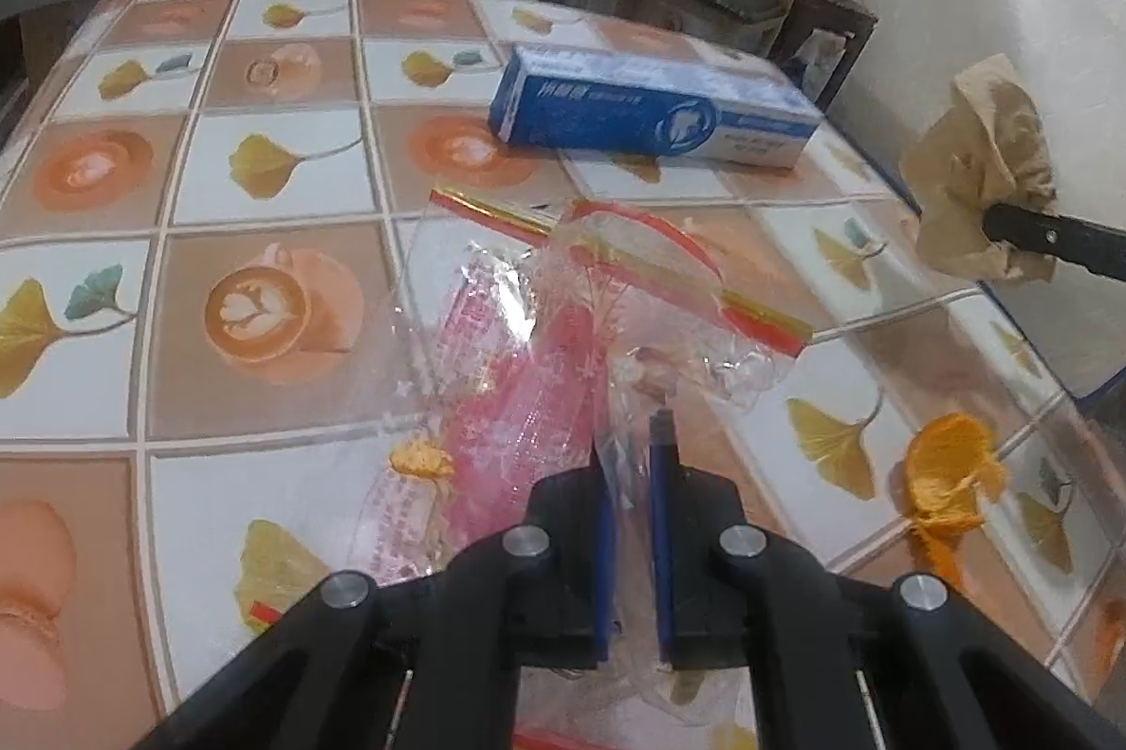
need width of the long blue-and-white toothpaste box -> About 57 mm.
